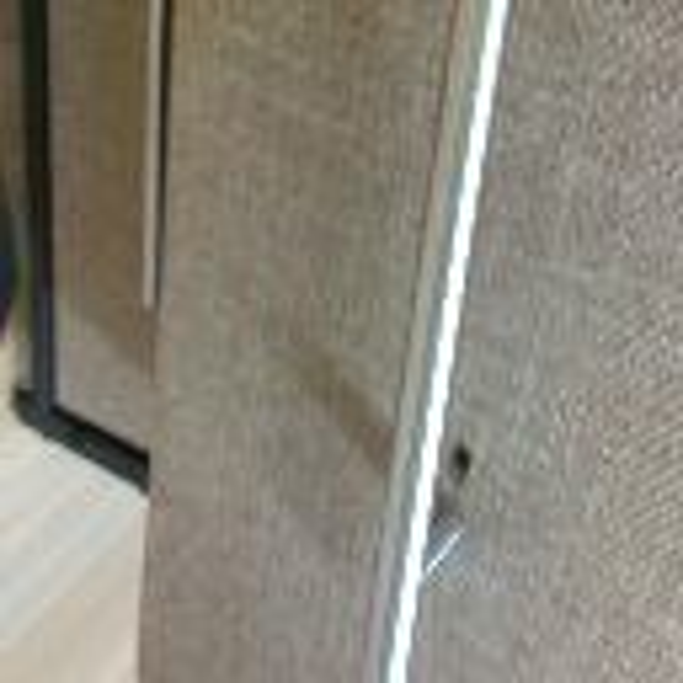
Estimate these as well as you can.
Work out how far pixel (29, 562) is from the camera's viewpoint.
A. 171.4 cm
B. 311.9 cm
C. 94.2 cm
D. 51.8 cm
D.
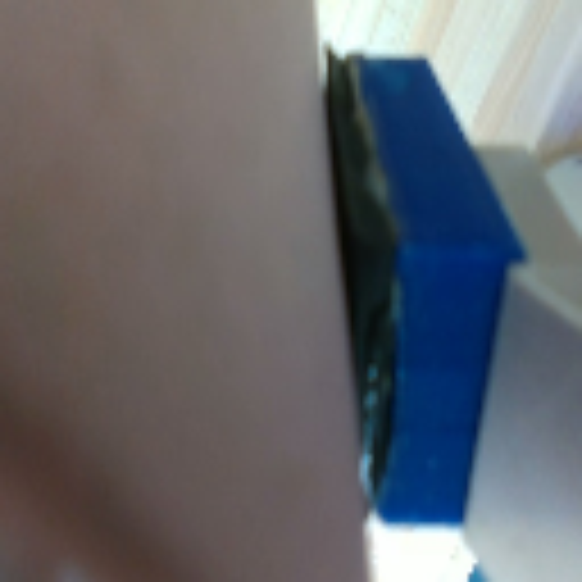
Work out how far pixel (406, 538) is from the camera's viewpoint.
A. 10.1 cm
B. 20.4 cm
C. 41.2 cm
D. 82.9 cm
D.
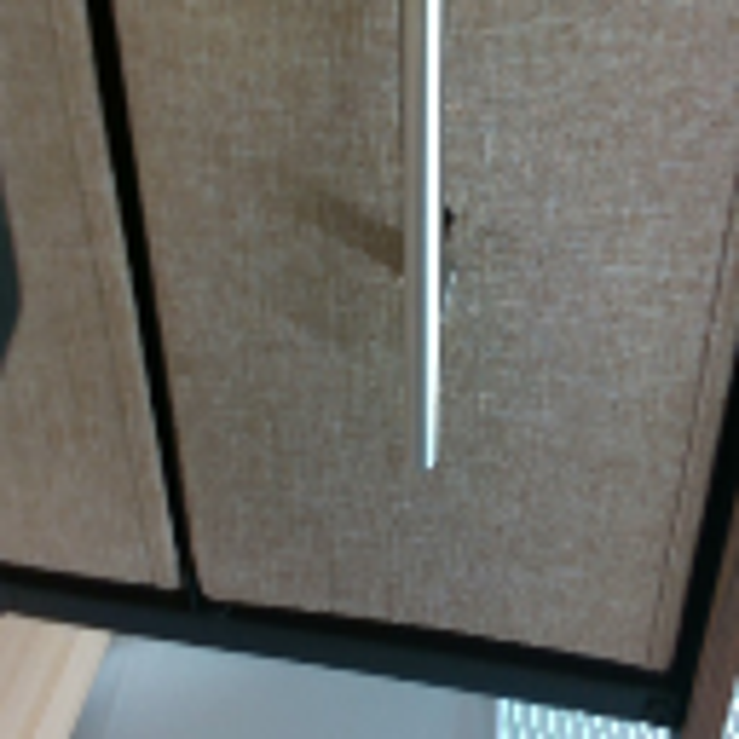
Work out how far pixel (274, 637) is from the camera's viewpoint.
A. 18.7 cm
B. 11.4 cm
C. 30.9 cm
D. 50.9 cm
C.
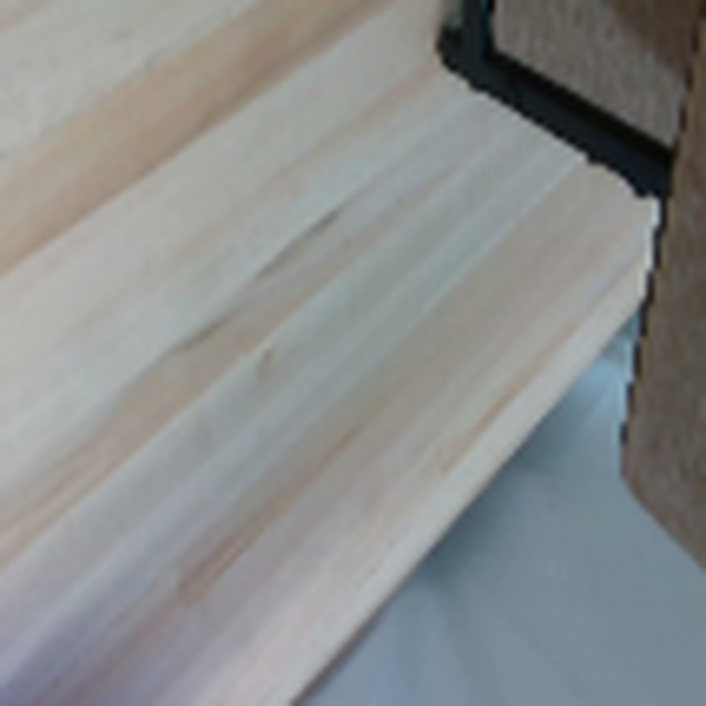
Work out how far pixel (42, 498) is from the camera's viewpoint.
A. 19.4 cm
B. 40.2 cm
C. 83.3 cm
B.
